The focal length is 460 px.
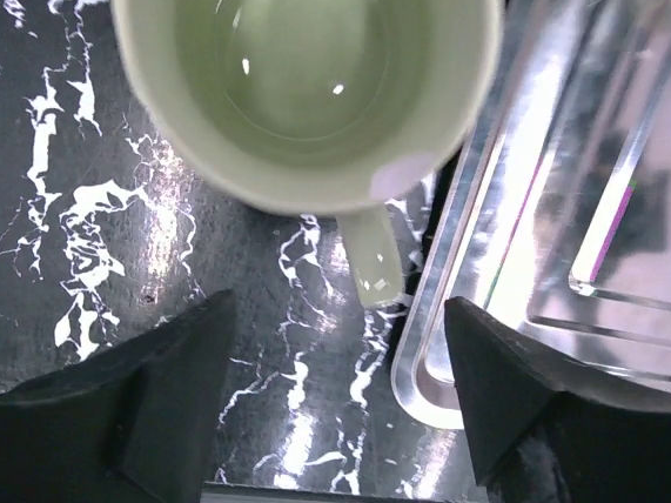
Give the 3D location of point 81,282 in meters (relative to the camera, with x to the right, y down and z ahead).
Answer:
(-0.114, 0.014, 0.207)

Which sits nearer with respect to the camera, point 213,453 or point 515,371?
point 515,371

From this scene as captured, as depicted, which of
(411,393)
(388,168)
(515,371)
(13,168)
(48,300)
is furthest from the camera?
(411,393)

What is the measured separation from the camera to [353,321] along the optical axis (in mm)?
229

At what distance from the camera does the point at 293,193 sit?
0.119m

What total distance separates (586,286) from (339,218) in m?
0.139

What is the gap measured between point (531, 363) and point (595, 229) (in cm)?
16.7

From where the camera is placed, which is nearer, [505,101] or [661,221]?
[505,101]

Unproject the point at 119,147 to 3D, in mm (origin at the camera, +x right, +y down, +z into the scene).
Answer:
(-89, -43, 188)

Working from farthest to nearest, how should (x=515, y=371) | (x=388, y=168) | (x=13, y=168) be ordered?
1. (x=13, y=168)
2. (x=388, y=168)
3. (x=515, y=371)

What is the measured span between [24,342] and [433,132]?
0.681 ft

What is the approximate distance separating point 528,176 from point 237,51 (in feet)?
0.456

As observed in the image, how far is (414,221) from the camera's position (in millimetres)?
213

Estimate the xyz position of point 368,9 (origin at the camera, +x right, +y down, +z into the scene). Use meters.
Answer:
(0.013, -0.094, 0.175)

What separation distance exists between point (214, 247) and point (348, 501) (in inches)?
6.86

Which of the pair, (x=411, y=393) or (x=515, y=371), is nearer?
(x=515, y=371)

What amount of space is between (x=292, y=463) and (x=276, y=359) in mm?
69

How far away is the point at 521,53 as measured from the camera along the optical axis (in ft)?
0.619

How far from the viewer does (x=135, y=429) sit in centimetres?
7.9

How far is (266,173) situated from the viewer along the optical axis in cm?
12.0

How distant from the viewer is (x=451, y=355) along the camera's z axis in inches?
5.56

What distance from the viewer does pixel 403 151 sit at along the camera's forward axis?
4.96 inches

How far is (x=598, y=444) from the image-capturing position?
0.200ft
